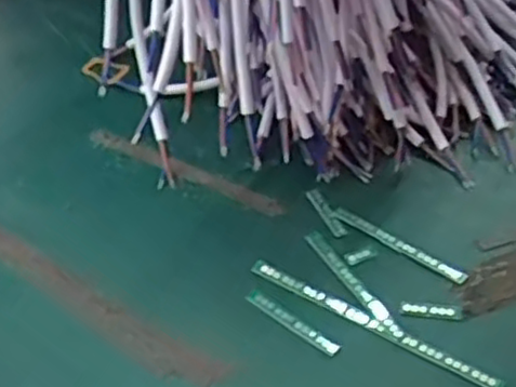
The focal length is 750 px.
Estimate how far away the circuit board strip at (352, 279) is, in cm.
38.0
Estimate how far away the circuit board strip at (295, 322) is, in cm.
36.4
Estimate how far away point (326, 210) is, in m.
0.41
